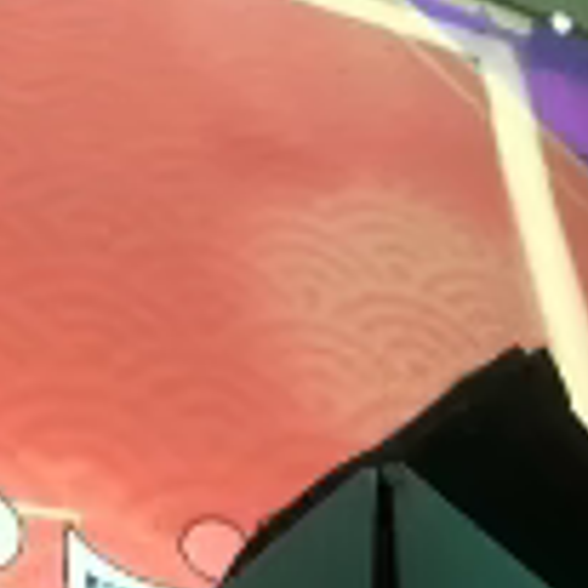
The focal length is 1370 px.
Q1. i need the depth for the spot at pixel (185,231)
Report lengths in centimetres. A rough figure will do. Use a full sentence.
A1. The range from the camera to the spot at pixel (185,231) is 71 centimetres.

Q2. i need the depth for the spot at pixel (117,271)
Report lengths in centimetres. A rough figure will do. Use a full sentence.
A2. The range from the camera to the spot at pixel (117,271) is 68 centimetres.

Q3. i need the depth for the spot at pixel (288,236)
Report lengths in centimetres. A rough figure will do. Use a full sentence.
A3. The range from the camera to the spot at pixel (288,236) is 75 centimetres.

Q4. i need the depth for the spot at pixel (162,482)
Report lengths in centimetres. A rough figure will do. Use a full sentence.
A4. The range from the camera to the spot at pixel (162,482) is 60 centimetres.

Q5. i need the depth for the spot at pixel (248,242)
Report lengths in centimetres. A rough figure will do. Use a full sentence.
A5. The range from the camera to the spot at pixel (248,242) is 73 centimetres.

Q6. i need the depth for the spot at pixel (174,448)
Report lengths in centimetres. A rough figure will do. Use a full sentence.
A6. The range from the camera to the spot at pixel (174,448) is 62 centimetres.

